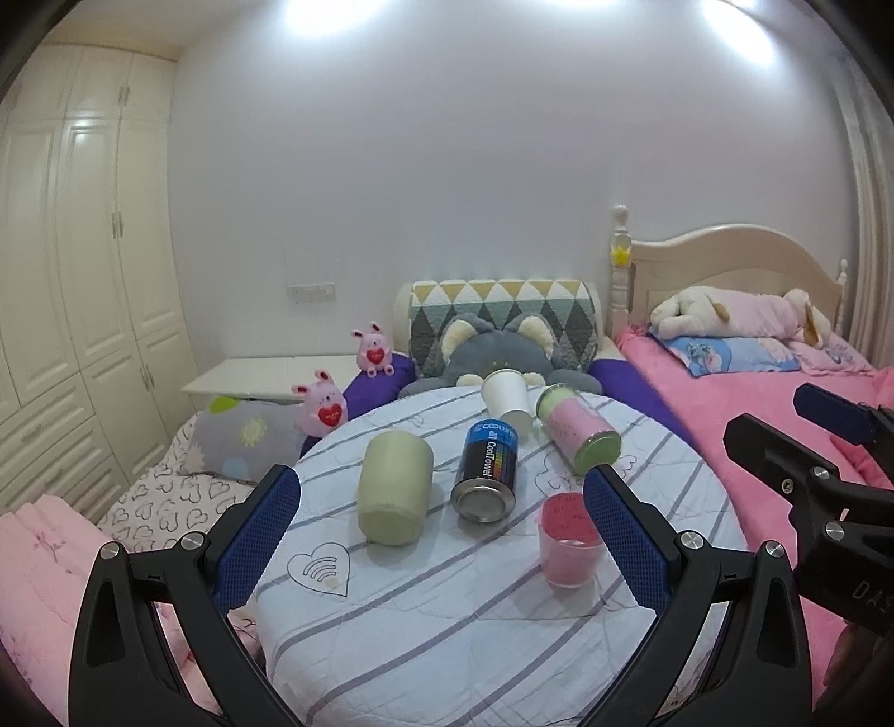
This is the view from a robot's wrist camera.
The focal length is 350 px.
(1) Roughly how far is the white paper cup @ (507, 400) from the pale green cup @ (394, 494) in the actual scene? No need to be exact. Answer in a sentence.
Solution: The Euclidean distance from the white paper cup @ (507, 400) to the pale green cup @ (394, 494) measures 22 cm.
(2) open gripper how much for the blue can @ (488, 470)? No need to be exact. Tell me briefly.
Solution: In reality, the blue can @ (488, 470) is 6 cm wide.
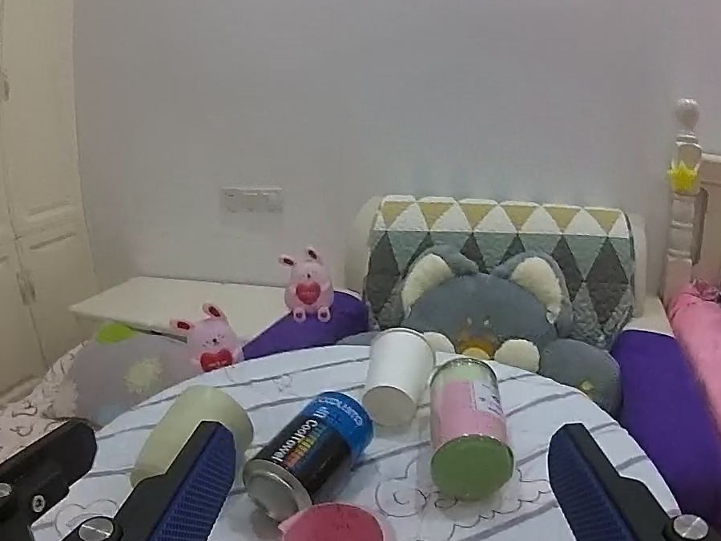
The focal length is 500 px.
(3) Roughly how far is the pink-and-green tin @ (469, 428) from the blue can @ (311, 452) in the actual scene? No need to be exact. Answer in a sentence.
Solution: The Euclidean distance from the pink-and-green tin @ (469, 428) to the blue can @ (311, 452) measures 12 cm.
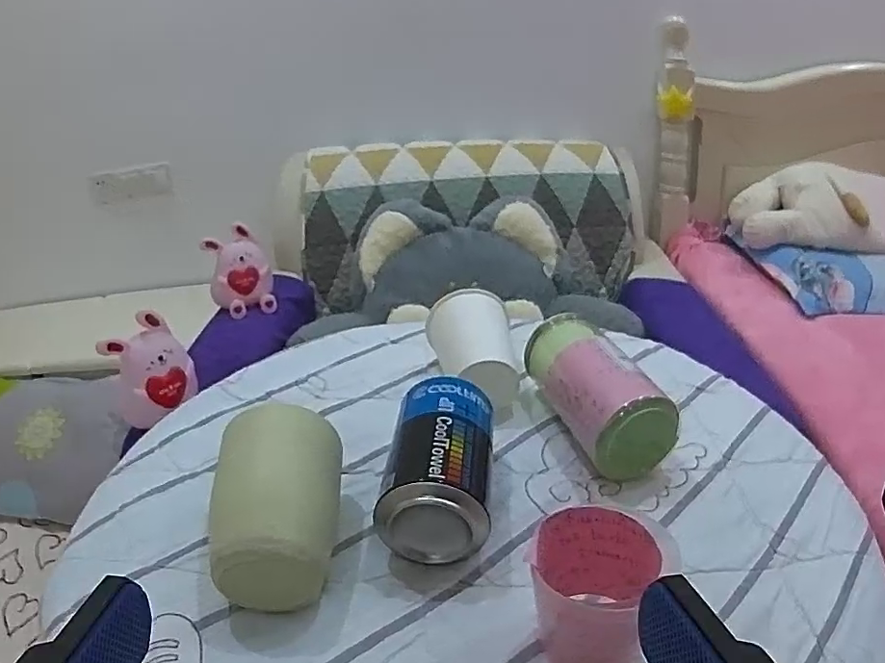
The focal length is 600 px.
(4) Roughly how far is the white paper cup @ (474, 347) from the pale green cup @ (274, 511) in the actual scene? No need to be exact. Answer in a sentence.
Solution: The Euclidean distance from the white paper cup @ (474, 347) to the pale green cup @ (274, 511) measures 21 cm.
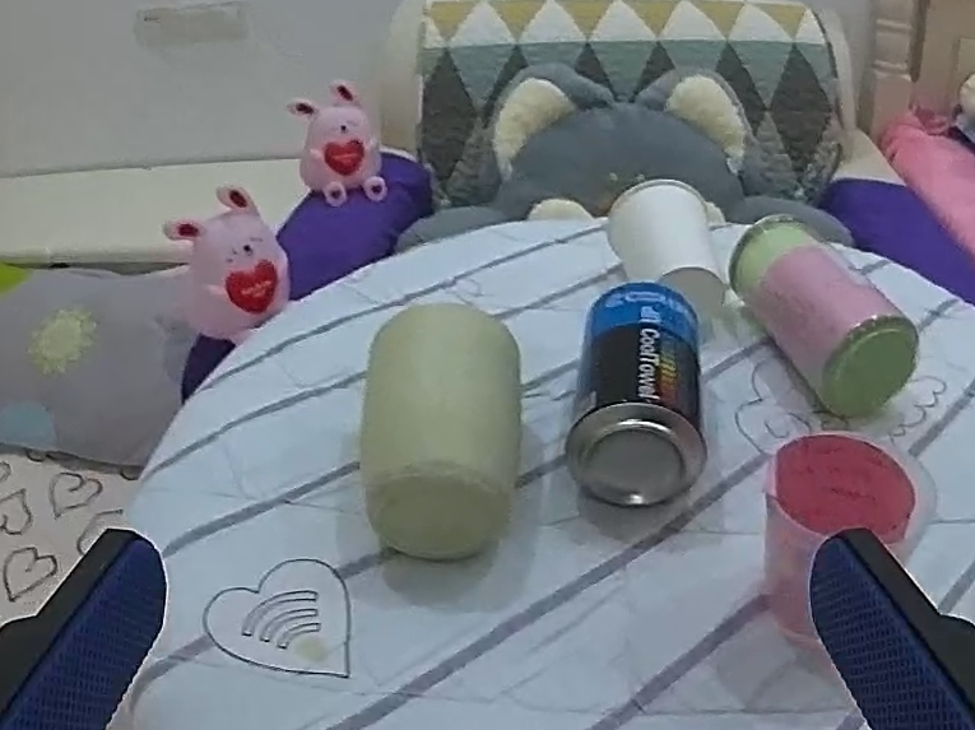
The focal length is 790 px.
(5) Roughly how far is the pink-green can @ (826, 329) from the grey plush @ (616, 148) in the actual scene? No need to be exact. Answer in a sentence.
Solution: The Euclidean distance from the pink-green can @ (826, 329) to the grey plush @ (616, 148) measures 69 cm.
